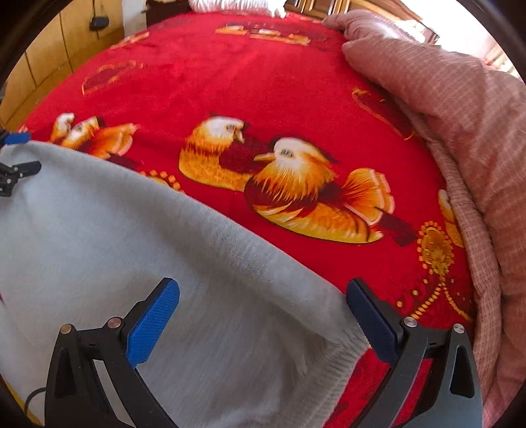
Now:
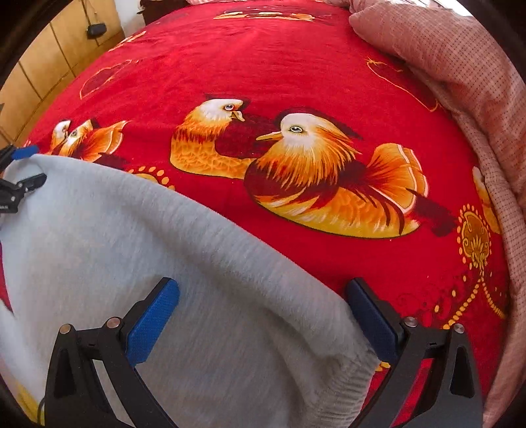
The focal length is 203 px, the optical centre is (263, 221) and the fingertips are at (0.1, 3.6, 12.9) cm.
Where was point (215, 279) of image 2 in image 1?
[219, 271]
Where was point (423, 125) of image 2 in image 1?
[396, 152]
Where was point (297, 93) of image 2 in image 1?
[289, 118]
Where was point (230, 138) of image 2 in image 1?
[232, 155]
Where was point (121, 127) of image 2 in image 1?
[132, 131]
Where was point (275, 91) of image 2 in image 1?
[271, 114]
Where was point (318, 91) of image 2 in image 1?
[307, 117]
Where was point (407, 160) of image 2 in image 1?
[377, 183]
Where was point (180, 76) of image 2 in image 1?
[185, 89]
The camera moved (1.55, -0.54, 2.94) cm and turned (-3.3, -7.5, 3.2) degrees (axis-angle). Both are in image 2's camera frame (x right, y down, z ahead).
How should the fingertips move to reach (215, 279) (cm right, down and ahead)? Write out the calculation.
Same point in image 1: (219, 271)
Lens distortion: small
Without the rotation = (219, 271) rotated by (3.3, 7.5, -3.2) degrees = (249, 260)
Disparity in x = 249 − 215 = 34 px
Pixels from centre = 249 − 263 = -14 px
Depth = (focal length × move right − pixels from centre × move ahead) / disparity = (203 × 1.55 − (-14) × 2.94) / 34 = (314.65 − (-41.16)) / 34 = 355.81 / 34 = 10.5 cm
Right of the camera ≈ -2.6 cm
Down from the camera ≈ 3.1 cm
Offset = (right, down, depth) − fingertips = (-2.6, 3.1, 10.5) − (0.1, 3.6, 12.9) = (-2.7, -0.5, -2.4) cm
Would closing now pinch that exact spot? maybe
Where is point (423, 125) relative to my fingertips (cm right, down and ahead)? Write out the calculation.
Same point in image 1: (396, 152)
Lens distortion: too large to triangulate
Depth ≈ 15.8 cm
Right of the camera ≈ 18.3 cm
Down from the camera ≈ -10.9 cm
Offset = (right, down, depth) − fingertips = (18.3, -10.9, 15.8) − (0.1, 3.6, 12.9) = (18.2, -14.5, 2.9) cm
Would closing now pinch that exact spot? no
